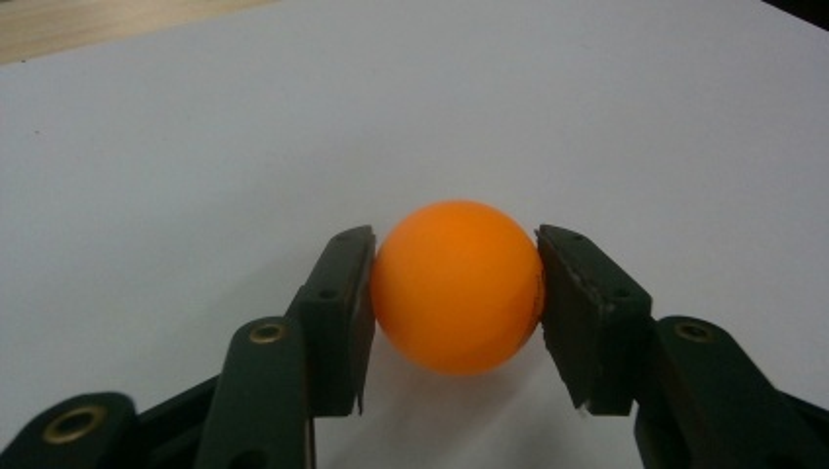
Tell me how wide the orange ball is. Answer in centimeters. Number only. 3.3
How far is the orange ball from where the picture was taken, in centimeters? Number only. 7.1
